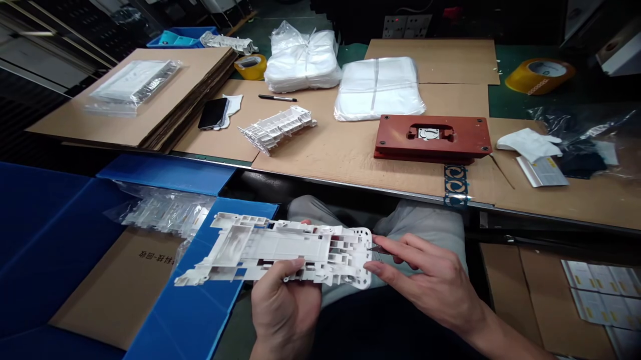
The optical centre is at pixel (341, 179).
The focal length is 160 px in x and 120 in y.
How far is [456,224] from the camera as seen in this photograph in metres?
0.399

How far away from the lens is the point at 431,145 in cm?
31.2

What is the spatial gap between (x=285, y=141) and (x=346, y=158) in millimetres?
180

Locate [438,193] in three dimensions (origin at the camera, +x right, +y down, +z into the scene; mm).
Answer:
(201, 38, 333)

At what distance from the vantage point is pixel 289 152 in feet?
1.345

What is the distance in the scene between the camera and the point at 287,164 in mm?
395

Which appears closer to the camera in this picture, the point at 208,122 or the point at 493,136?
the point at 493,136

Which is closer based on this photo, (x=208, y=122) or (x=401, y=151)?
(x=401, y=151)

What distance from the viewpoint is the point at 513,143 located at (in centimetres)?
34.0

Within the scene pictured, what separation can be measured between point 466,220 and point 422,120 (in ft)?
3.140

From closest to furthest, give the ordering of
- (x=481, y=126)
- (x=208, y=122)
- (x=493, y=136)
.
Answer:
(x=481, y=126)
(x=493, y=136)
(x=208, y=122)

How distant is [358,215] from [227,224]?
90.6 centimetres

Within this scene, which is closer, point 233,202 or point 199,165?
point 233,202

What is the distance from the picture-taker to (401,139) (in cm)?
32.3

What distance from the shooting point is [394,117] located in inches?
13.81

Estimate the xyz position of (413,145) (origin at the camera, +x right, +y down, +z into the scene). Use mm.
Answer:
(144, -89, 317)

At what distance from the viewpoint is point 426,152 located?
31.9cm

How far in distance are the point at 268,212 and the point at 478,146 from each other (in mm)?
431

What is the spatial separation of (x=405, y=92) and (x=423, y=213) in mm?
444

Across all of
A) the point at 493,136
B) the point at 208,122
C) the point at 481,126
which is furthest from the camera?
the point at 208,122

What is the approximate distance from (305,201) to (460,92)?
61.4cm

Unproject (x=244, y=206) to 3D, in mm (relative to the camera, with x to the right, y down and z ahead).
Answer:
(-206, 76, 341)

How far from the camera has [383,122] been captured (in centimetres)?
35.0
